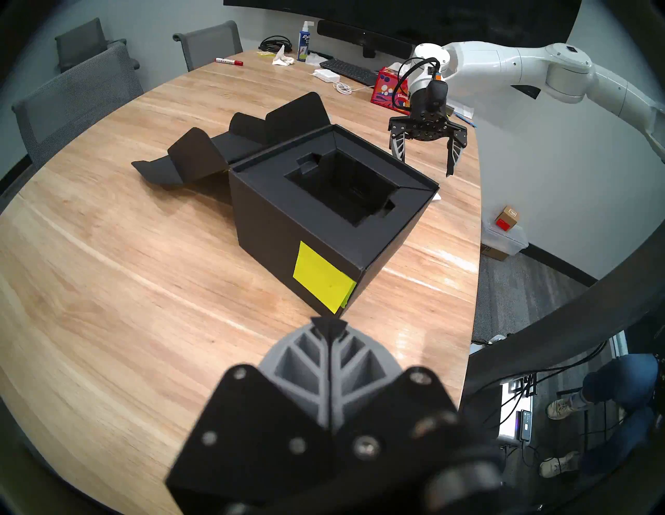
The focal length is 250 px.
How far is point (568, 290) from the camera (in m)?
1.654
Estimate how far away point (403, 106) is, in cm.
90.2
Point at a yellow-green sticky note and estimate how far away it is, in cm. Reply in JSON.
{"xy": [326, 283], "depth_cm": 31.3}
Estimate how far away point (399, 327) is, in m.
0.392
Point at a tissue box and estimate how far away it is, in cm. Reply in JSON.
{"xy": [386, 81], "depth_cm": 86.1}
